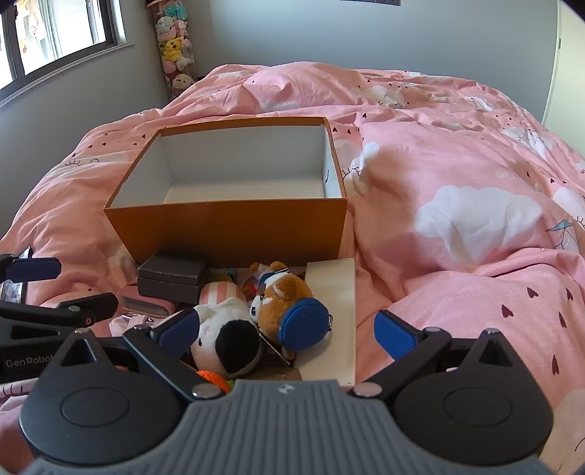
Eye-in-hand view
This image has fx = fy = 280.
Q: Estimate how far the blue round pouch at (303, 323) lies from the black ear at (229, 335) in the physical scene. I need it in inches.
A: 2.5 in
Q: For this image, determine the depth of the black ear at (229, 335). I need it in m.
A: 0.218 m
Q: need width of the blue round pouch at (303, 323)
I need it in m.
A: 0.049 m
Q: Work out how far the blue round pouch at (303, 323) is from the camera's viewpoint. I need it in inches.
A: 8.7 in
